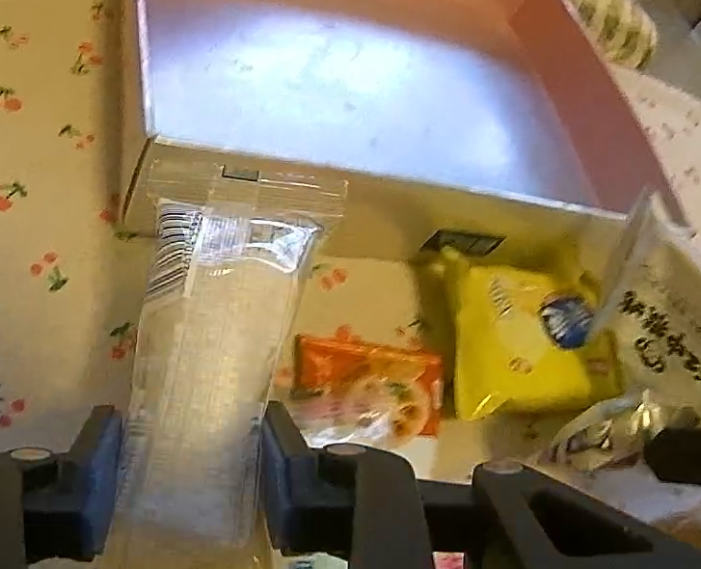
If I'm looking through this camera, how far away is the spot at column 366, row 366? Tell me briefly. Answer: Roughly 23.2 cm from the viewpoint.
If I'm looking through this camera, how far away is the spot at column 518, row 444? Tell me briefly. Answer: Roughly 25.1 cm from the viewpoint.
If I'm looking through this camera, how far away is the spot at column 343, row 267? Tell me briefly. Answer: Roughly 26.1 cm from the viewpoint.
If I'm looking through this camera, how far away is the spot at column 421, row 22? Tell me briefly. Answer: Roughly 38.0 cm from the viewpoint.
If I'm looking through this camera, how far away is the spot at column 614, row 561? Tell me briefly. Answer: Roughly 7.4 cm from the viewpoint.
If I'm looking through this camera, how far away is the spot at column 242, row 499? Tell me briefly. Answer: Roughly 13.8 cm from the viewpoint.
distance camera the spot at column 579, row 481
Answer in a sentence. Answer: The camera is 23.3 cm from the spot at column 579, row 481.
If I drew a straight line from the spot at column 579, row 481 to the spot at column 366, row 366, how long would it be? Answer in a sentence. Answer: It's about 8.6 cm.
